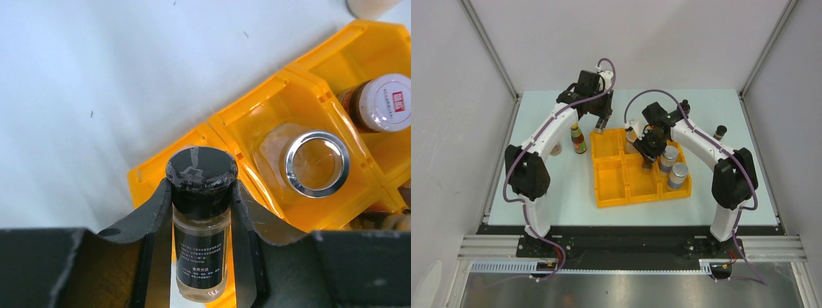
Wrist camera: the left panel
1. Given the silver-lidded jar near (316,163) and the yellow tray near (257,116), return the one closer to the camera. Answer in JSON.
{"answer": "silver-lidded jar"}
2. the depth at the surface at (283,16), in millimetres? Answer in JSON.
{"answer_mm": 349}
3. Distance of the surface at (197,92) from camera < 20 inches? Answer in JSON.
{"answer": true}
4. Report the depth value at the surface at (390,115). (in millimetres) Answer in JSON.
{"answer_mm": 263}
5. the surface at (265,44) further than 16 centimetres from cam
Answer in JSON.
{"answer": true}
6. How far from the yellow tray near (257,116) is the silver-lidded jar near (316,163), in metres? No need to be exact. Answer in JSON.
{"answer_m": 0.12}
